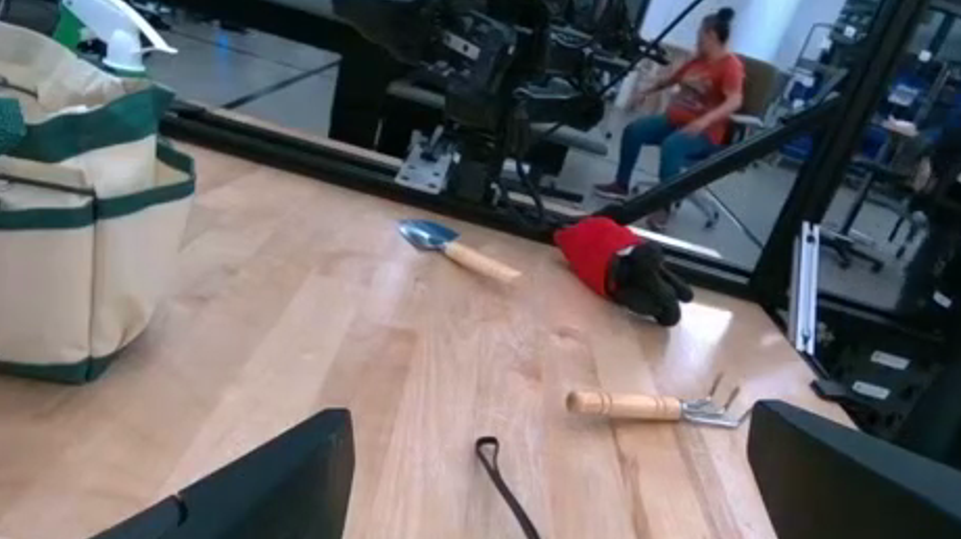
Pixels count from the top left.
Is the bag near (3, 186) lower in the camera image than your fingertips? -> No
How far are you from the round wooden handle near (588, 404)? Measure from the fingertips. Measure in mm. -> 341 mm
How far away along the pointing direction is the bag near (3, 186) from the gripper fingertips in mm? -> 167 mm
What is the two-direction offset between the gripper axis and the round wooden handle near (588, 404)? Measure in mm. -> 57 mm to the right; 154 mm down
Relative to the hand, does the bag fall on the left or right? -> Left
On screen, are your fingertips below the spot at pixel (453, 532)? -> No
